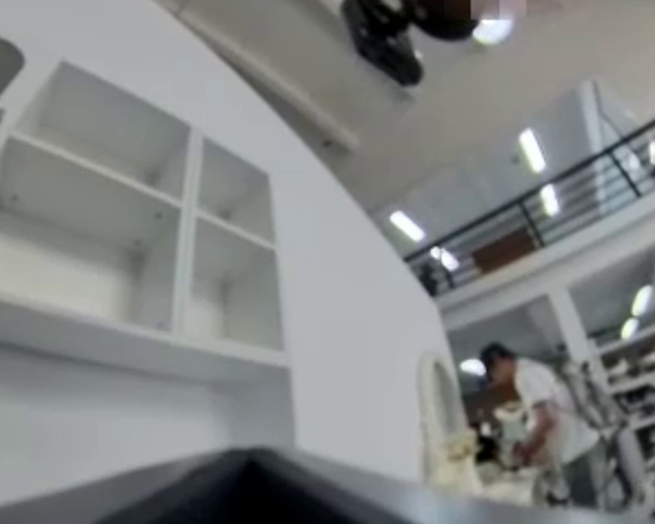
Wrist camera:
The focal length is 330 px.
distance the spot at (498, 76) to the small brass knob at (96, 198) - Not visible.
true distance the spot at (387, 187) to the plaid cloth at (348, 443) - Not in the image.
